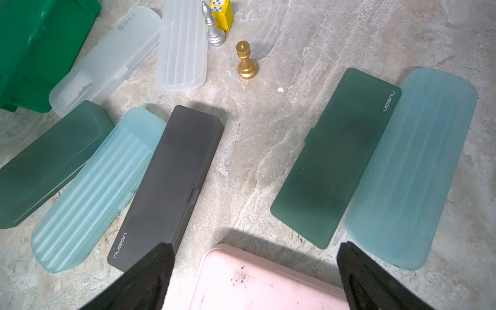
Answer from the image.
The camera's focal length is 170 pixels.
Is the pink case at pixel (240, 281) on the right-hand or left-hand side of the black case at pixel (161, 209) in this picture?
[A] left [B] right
B

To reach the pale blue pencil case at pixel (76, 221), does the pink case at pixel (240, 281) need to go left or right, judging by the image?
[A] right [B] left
B

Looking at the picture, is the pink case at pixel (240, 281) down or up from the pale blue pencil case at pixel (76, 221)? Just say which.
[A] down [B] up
A

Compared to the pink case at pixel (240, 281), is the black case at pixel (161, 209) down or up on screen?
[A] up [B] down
A

